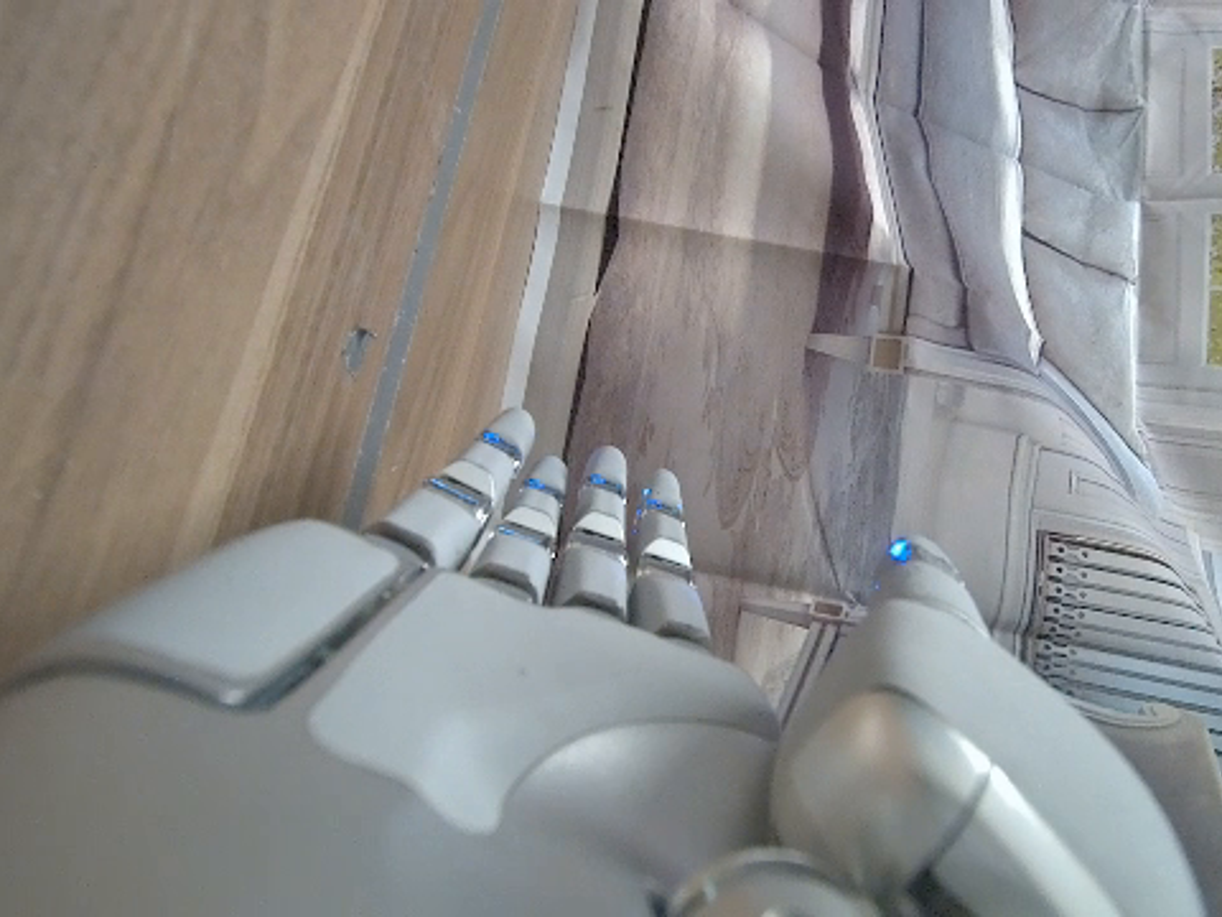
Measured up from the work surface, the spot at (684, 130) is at 3.9 in.
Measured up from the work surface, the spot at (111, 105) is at 0.0 in.
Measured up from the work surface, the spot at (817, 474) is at 9.3 in.
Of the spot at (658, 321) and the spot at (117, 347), the spot at (117, 347) is lower.
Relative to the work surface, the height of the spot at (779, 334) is 7.7 in.
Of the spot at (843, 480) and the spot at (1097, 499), the spot at (1097, 499) is higher.
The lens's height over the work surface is 4.0 in.
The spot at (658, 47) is 2.7 in above the work surface.
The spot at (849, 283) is 9.5 in above the work surface.
